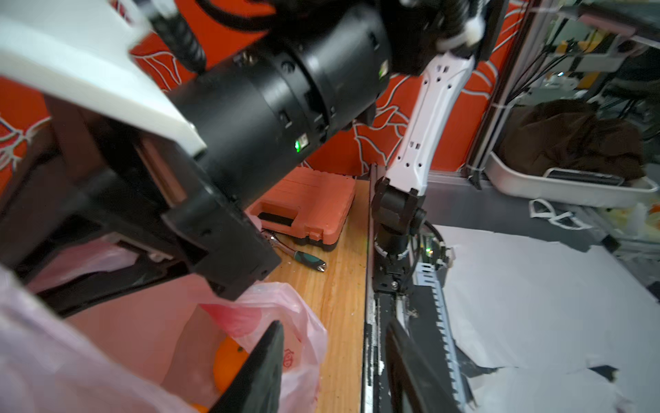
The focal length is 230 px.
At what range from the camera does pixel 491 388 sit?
30.3 cm

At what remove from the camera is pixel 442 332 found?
35.4 cm

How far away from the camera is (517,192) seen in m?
0.59

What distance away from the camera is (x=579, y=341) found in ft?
1.14

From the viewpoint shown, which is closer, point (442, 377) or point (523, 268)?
point (442, 377)

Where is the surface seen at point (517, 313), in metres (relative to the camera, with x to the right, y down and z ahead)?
(0.301, 0.175, 0.380)

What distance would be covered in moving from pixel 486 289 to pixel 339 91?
447 mm

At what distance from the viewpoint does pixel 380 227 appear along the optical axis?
0.43 m

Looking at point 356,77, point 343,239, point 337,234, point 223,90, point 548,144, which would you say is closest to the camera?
point 223,90

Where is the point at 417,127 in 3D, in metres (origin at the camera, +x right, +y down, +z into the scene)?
(0.121, -0.098, 0.336)

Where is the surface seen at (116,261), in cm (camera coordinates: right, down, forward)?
(-9.3, 2.5, 9.9)

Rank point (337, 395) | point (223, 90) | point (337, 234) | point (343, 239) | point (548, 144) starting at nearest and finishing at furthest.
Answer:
point (223, 90), point (337, 395), point (337, 234), point (343, 239), point (548, 144)

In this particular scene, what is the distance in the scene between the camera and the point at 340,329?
354 mm

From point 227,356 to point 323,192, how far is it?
32.4 cm

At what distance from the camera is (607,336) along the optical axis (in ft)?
1.17

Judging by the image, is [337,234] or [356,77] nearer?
[356,77]

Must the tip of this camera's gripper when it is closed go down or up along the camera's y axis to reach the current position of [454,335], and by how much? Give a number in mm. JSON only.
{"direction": "down", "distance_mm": 143}

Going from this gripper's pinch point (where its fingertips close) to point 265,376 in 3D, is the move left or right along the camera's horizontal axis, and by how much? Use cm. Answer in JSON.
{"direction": "left", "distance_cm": 2.1}

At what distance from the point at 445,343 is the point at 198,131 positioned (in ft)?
1.32

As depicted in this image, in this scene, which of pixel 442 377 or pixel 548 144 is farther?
pixel 548 144

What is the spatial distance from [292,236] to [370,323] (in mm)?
205

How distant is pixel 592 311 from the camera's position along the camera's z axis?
1.261 ft

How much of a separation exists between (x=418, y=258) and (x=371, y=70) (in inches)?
15.64

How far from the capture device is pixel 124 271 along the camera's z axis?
0.10 m

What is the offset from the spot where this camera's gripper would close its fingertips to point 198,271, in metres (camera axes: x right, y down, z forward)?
(-0.047, -0.027, -0.016)

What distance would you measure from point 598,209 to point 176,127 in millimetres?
879

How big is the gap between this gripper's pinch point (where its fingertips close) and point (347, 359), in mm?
280
